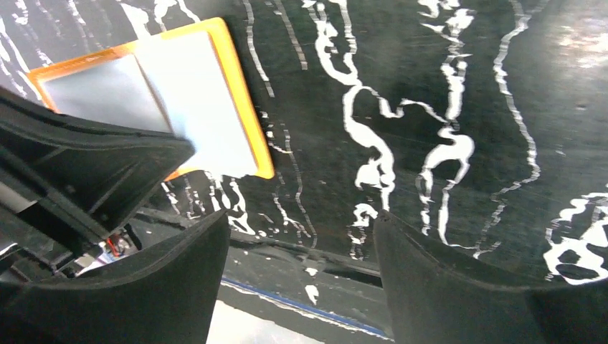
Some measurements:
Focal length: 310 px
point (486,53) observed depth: 5 in
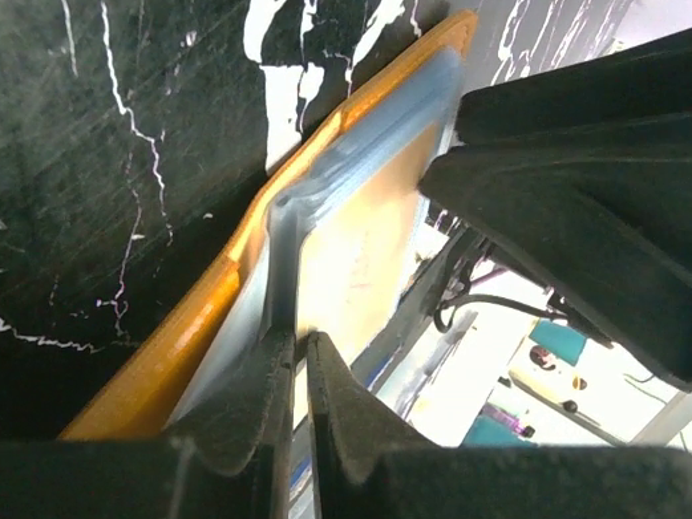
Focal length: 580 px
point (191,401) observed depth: 4 in
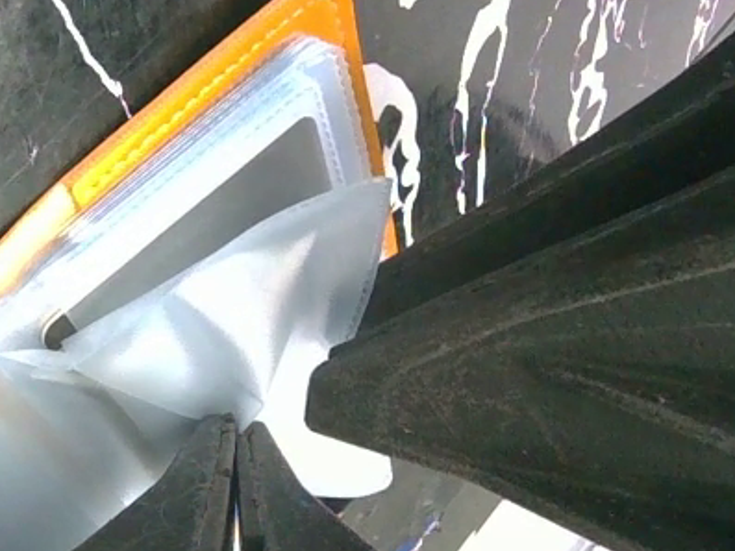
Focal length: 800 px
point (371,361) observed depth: 5 in
